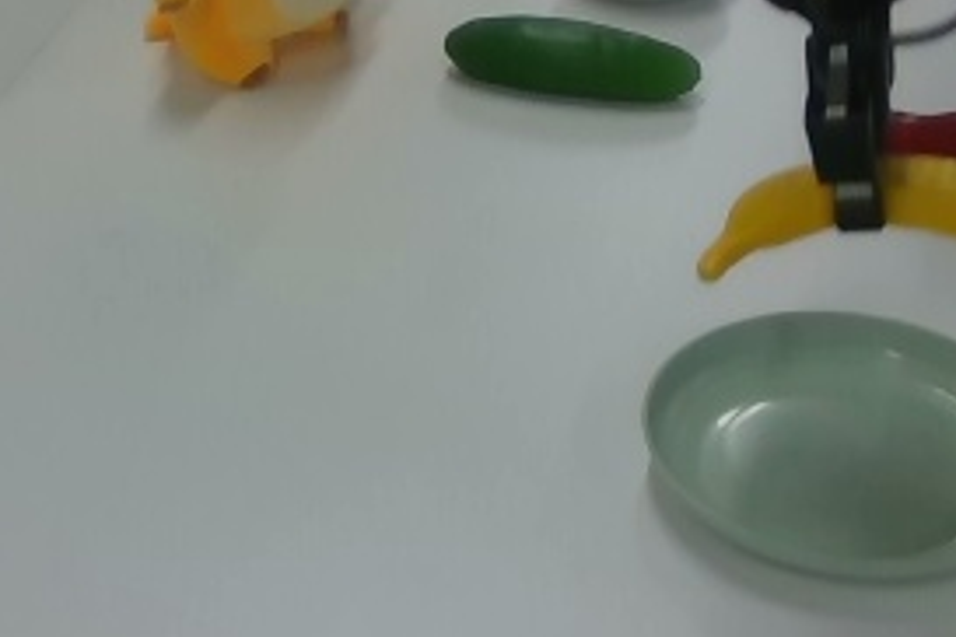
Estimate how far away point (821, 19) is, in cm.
94.8
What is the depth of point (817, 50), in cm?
95.7
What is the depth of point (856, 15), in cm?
94.2
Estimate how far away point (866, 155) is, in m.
0.963
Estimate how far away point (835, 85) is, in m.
0.952
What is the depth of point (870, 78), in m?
0.975
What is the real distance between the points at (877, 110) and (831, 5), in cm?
6.8
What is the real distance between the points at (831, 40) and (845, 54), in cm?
1.0
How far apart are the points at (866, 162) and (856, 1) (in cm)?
7.6
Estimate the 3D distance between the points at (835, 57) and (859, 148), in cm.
4.2
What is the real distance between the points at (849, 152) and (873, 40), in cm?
5.3
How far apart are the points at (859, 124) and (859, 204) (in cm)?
8.0
